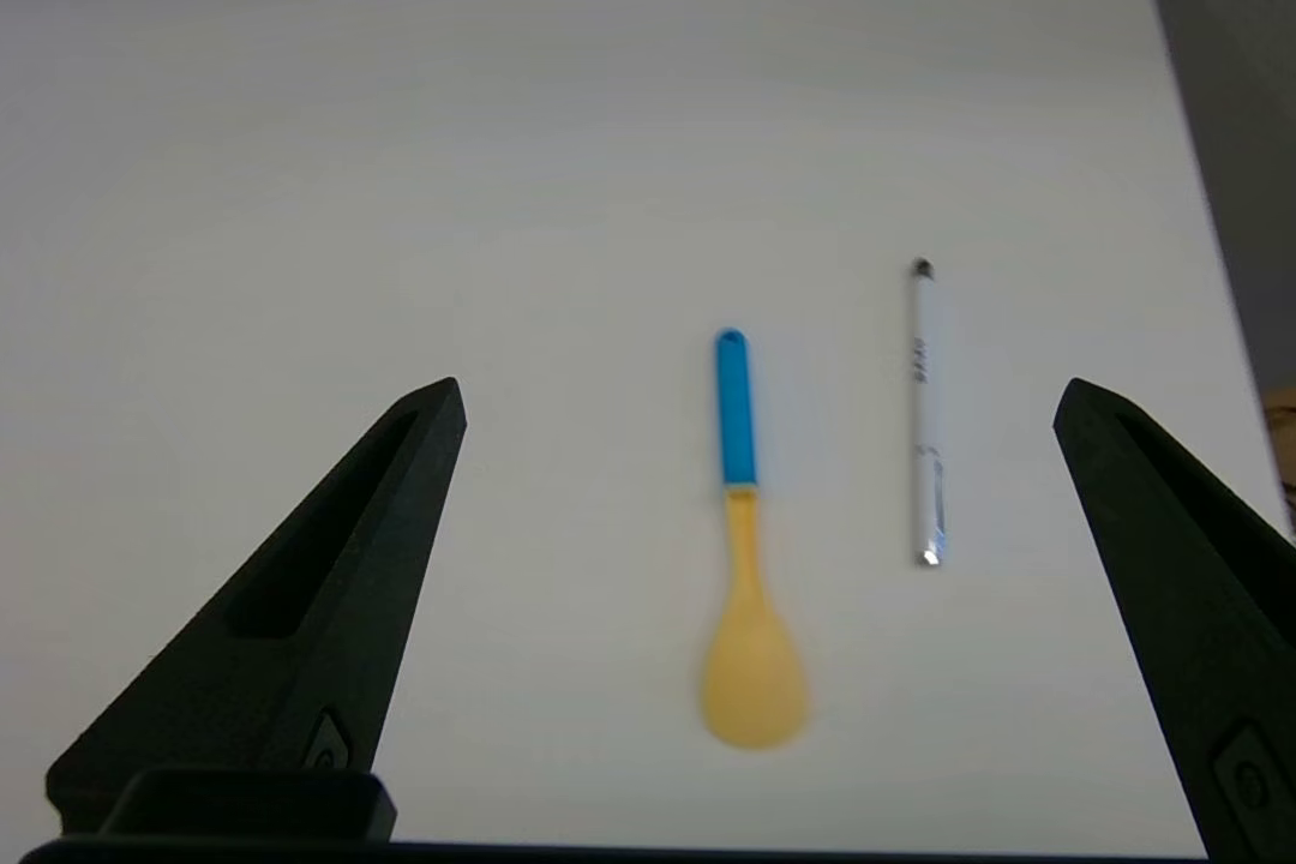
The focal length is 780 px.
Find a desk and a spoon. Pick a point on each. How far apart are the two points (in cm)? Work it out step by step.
Desk: pixel (276, 181), depth ≈ 46.7 cm
Spoon: pixel (741, 540), depth ≈ 36.8 cm
Difference in the image plane ≈ 34.2 cm
Depth difference = 46.7 − 36.8 = 9.9 cm
Straight-line distance = √(difference in the image plane² + depth difference²) = √(34.2² + 9.9²) = 35.6 cm
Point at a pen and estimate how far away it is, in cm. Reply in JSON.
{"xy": [923, 415], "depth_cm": 38.5}
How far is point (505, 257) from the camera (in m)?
0.437
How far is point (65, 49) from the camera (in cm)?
51.6
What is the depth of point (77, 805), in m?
0.064
